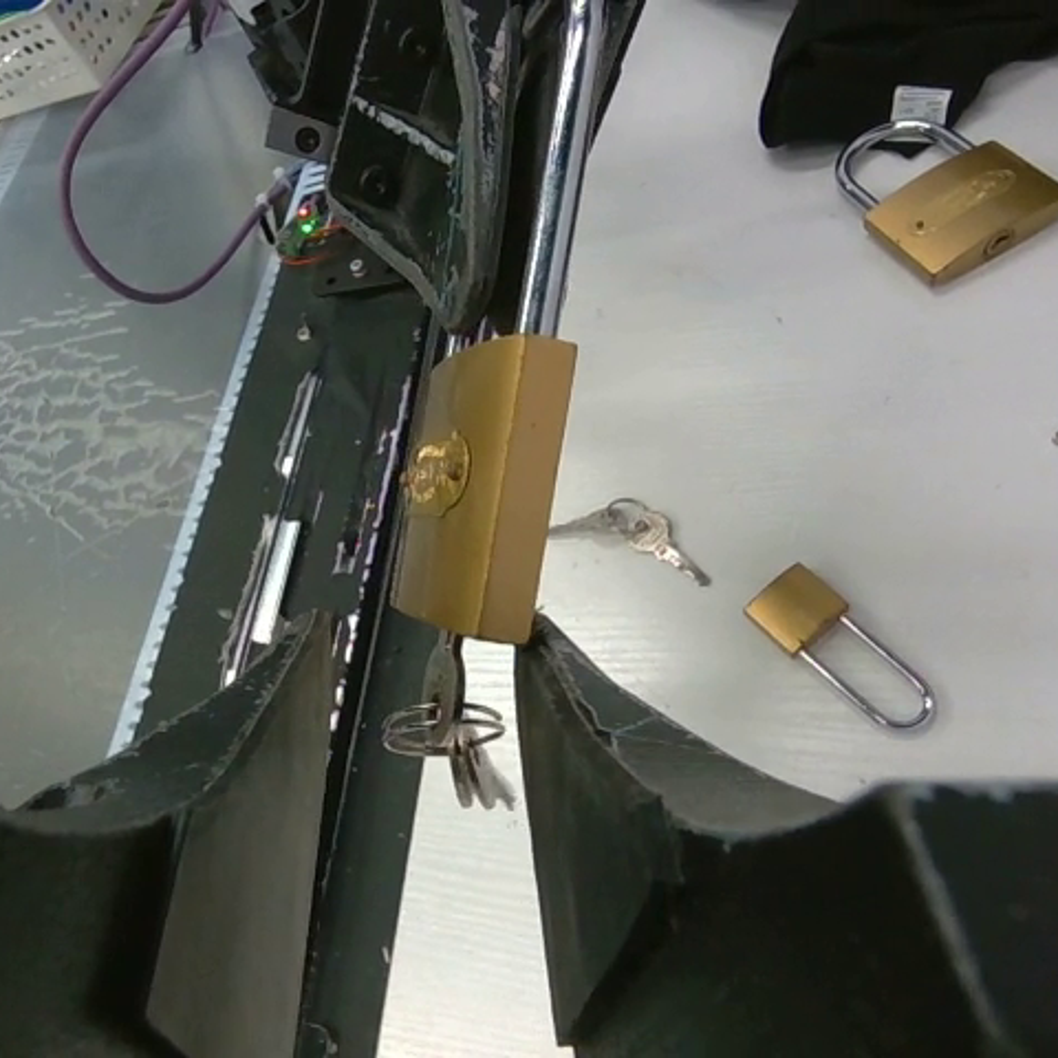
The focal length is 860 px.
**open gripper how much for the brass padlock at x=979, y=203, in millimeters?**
67 mm

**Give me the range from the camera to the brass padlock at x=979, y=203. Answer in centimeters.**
38.1 cm

